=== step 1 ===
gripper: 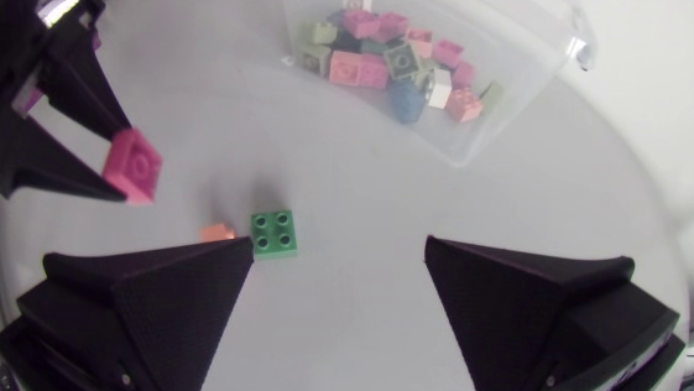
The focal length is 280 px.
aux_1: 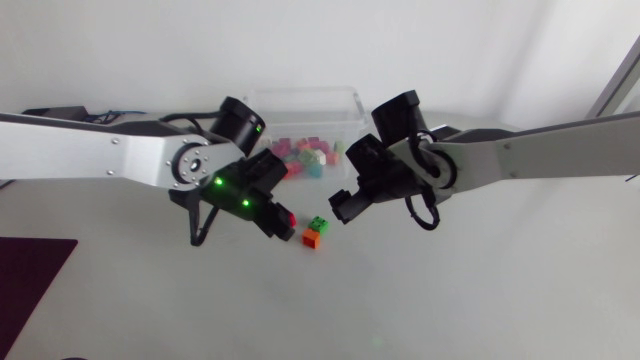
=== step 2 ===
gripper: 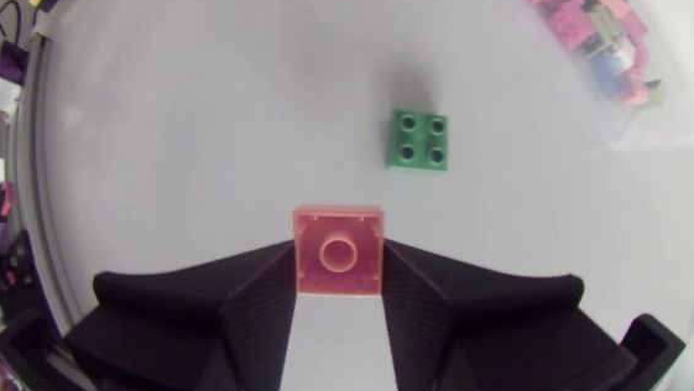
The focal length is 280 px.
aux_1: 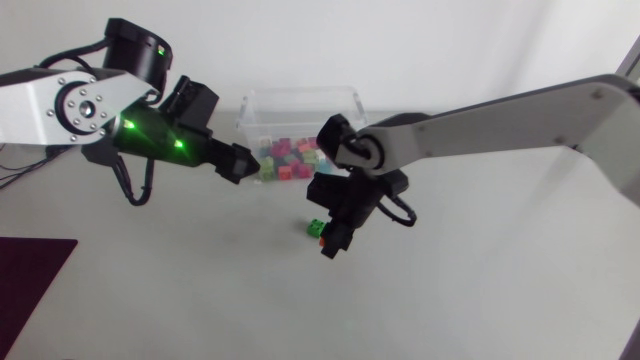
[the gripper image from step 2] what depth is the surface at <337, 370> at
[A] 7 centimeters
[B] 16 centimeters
[B] 16 centimeters
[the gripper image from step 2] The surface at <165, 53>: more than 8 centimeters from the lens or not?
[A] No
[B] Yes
[B] Yes
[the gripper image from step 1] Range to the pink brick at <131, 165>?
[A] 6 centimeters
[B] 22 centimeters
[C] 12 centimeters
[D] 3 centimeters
[C] 12 centimeters
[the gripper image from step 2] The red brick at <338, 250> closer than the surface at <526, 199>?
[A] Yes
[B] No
[A] Yes
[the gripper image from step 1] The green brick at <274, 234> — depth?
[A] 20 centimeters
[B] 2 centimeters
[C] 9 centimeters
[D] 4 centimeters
[A] 20 centimeters
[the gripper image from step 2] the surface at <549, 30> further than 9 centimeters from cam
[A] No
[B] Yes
[B] Yes
